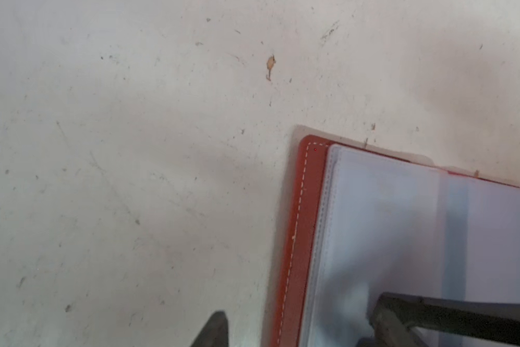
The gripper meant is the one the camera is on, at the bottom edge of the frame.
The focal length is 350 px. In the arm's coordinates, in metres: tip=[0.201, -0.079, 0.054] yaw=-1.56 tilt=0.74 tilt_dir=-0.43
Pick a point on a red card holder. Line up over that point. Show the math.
Red card holder: pixel (283, 339)
Going straight down, the gripper lands at: (253, 295)
Gap right in the image: about 0.013 m
Gap up in the image: about -0.016 m
Image right, in the arm's axes = (cos(yaw), sin(yaw)) = (cos(-1.56), sin(-1.56)) = (0.011, -1.000)
Image up, in the arm's axes = (-sin(yaw), cos(yaw)) = (1.000, 0.011)
Move = gap right * image right + gap up * image up = 0.013 * (0.011, -1.000) + (-0.016) * (1.000, 0.011) = (-0.016, -0.013) m
Target = tip + move = (0.201, -0.079) + (-0.016, -0.013) = (0.185, -0.092) m
Distance to move = sqrt((-0.016)^2 + (-0.013)^2) = 0.021 m
Lined up before the move (within 0.02 m)? 0.021 >= 0.02, so no
